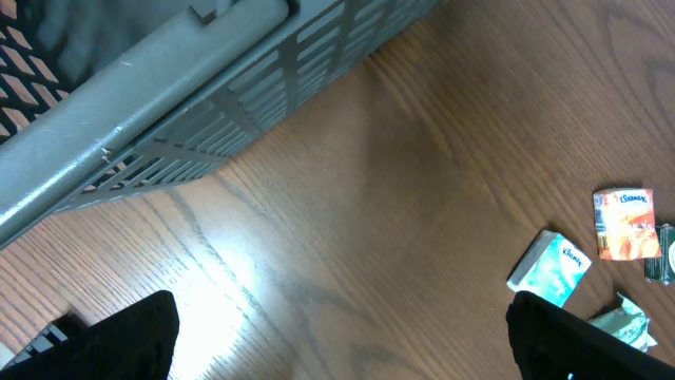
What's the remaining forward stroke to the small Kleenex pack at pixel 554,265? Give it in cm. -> Approximately 20.8 cm.
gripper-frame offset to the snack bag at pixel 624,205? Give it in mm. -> Right by 297 mm; down by 97 mm; forward by 241 mm.
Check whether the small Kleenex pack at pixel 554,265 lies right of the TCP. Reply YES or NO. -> YES.
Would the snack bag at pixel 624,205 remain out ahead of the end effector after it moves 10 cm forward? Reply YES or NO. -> YES.
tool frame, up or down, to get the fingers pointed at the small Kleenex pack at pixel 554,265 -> Down.
